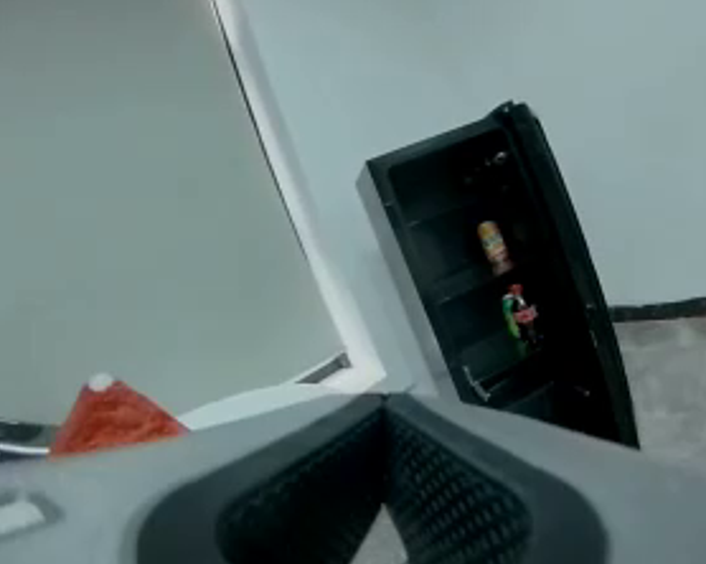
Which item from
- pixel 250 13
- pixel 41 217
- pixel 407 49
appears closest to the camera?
pixel 41 217

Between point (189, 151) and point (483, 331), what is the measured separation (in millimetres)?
1162

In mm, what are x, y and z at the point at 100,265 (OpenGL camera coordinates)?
(-814, 27, -1138)

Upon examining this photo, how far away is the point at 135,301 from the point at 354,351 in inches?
31.46

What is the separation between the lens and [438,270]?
3.757ft

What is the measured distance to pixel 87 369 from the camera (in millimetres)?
1120

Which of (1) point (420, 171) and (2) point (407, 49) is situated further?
(2) point (407, 49)

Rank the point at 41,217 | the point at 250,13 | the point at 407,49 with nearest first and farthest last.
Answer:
the point at 41,217
the point at 250,13
the point at 407,49

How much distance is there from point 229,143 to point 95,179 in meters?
0.49

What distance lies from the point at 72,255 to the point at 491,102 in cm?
184.1

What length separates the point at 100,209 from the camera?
3.711 ft

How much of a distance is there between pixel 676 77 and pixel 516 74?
69.5cm

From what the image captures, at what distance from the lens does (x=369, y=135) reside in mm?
1412

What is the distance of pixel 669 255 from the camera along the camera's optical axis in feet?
4.33

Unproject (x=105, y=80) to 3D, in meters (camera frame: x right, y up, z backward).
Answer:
(-0.894, 0.668, -1.111)

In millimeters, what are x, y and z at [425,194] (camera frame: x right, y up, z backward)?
(211, 252, -1082)

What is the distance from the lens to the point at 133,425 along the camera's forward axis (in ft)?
0.42

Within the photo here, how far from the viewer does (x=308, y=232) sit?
4.641ft

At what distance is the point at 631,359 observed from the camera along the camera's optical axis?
4.467 ft

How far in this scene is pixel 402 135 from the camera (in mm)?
1489

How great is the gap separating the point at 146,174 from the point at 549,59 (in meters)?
1.66

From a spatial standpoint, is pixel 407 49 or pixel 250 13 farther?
pixel 407 49
